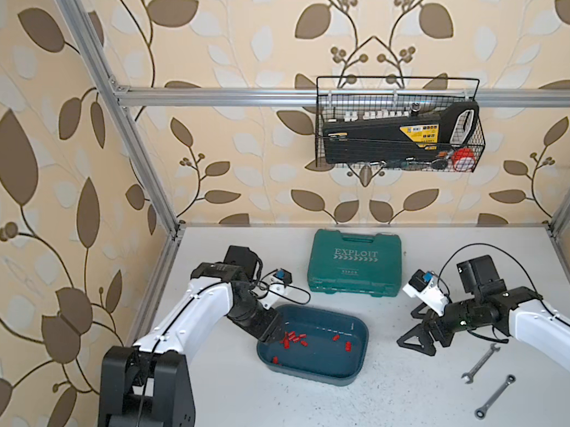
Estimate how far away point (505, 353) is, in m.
0.963
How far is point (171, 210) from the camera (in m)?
1.229
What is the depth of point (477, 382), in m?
0.916
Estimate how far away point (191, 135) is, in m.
1.033
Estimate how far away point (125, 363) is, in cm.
46.3
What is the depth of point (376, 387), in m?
0.913
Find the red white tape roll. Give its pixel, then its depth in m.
(463, 157), 0.880 m
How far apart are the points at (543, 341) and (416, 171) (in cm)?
68.7
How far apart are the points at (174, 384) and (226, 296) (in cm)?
19.0
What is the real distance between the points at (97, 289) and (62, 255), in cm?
14.6
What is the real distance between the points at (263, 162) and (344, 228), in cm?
31.9
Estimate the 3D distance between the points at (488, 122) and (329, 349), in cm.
67.8
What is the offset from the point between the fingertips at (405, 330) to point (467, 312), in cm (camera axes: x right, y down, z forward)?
9.6, -5.0, -11.0
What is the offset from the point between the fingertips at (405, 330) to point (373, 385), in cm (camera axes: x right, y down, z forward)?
-6.4, 13.4, 5.7
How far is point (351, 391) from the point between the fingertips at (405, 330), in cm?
19.1
